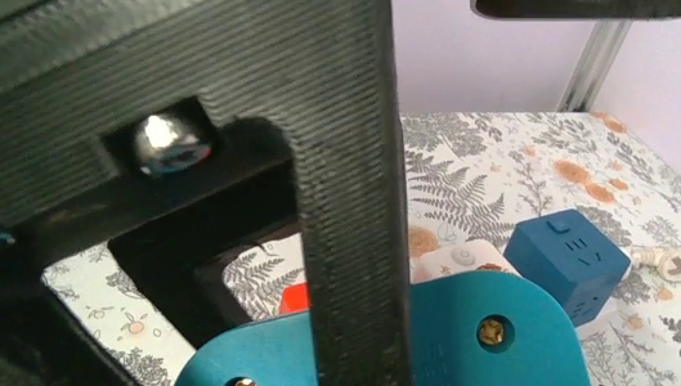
Which has more distance from the camera: the spot at pixel <270, 252> or the spot at pixel <444, 326>?
a. the spot at pixel <270, 252> b. the spot at pixel <444, 326>

a.

Work out how far the spot at pixel <422, 58> is from the camera's viewpoint.
a. 27.2 cm b. 42.5 cm c. 66.4 cm

c.

How far back from the lens is the spot at pixel <645, 94>?
a. 66.9 cm b. 117.0 cm

a.

Determine whether the spot at pixel <582, 161> is positioned farther from the camera than the spot at pixel <536, 104>.
a. Yes b. No

b.

